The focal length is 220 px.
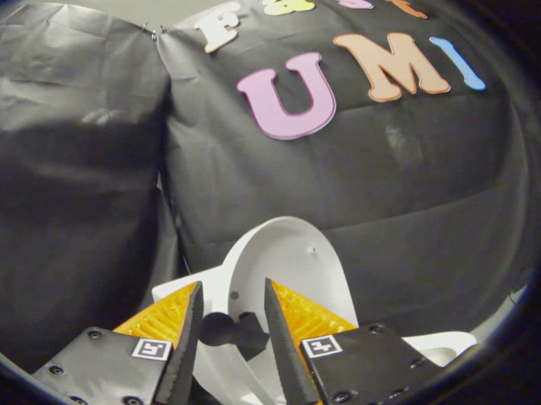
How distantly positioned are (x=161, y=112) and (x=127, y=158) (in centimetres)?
27.7

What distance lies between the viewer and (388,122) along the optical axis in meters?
0.522

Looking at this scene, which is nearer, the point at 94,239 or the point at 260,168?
the point at 94,239

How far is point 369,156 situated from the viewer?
0.562 meters

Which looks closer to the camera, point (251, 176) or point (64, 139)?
point (64, 139)

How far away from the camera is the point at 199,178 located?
737 millimetres

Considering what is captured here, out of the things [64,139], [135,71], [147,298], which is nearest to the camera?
[64,139]

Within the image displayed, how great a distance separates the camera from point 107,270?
40.3 cm

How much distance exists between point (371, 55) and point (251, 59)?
0.416 metres

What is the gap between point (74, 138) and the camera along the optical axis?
0.363 m

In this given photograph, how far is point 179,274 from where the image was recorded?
2.149ft

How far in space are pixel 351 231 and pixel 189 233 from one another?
1.824ft

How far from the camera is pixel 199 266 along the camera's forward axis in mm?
758

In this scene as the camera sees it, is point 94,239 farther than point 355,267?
No

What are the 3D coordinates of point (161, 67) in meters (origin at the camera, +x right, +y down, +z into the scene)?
(-0.444, -0.680, 0.689)

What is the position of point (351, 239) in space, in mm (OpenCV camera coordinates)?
(234, 121, 591)

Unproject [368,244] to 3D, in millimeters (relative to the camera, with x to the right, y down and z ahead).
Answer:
(283, 136, 575)

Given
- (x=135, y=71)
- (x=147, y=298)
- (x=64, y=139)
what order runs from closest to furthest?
(x=64, y=139)
(x=147, y=298)
(x=135, y=71)

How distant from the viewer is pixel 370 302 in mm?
575

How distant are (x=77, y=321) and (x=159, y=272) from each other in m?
0.326

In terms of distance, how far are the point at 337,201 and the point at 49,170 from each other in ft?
2.464

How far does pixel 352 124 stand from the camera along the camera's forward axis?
56.5 centimetres

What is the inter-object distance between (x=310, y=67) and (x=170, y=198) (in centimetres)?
72.8
